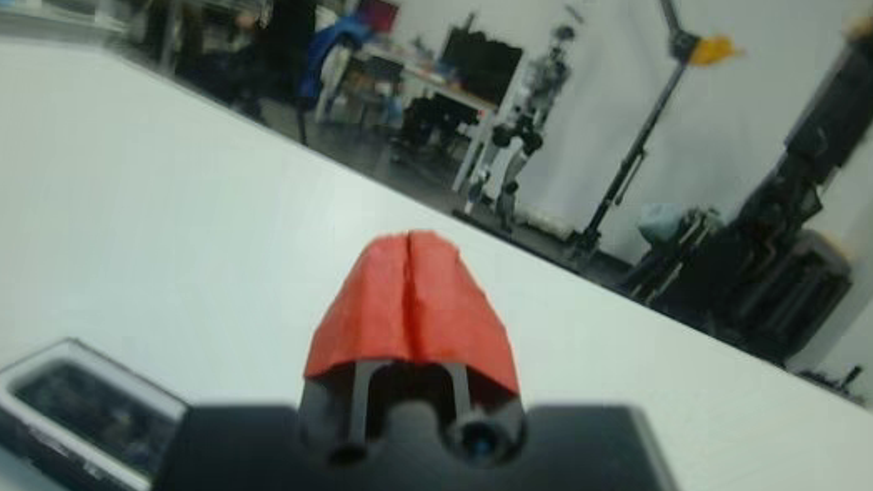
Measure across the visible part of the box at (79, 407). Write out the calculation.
Physical size ≈ 5.3 cm
Opposite edges: (41, 470), (110, 359)
Size in pixels = sqrt((110 - 41)^2 + (470 - 359)^2) = 131 px
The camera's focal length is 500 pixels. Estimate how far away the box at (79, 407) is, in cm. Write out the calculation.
Depth = focal length * physical size / size in pixels = 500 * 5.3 / 131 = 20.2 cm
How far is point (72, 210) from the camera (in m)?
0.374
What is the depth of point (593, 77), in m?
3.041
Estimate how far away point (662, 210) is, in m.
2.988
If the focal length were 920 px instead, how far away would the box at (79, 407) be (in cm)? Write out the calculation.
Depth = focal length * physical size / size in pixels = 920 * 5.3 / 131 = 37.2 cm
